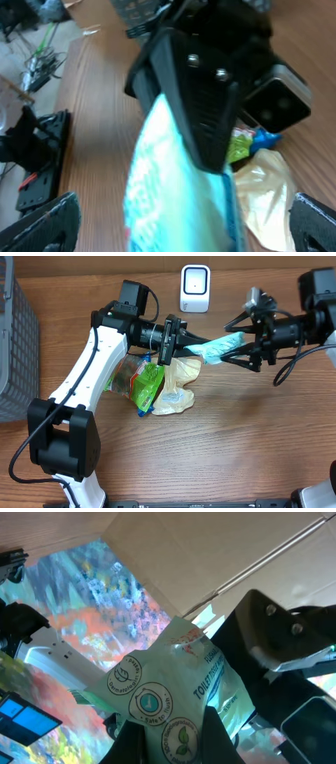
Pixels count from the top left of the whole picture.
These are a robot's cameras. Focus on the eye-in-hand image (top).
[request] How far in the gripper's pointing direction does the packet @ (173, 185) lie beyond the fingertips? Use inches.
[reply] 0.6 inches
